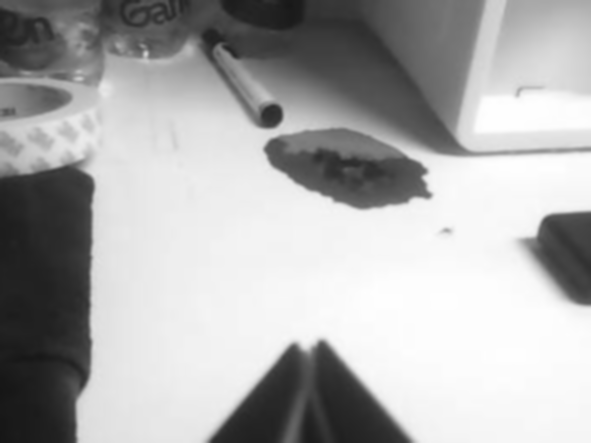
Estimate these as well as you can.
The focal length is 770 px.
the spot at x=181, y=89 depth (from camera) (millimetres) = 517
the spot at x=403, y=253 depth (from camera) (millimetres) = 387
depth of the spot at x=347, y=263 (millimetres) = 377
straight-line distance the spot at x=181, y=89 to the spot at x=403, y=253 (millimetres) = 212
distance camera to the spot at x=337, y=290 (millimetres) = 360
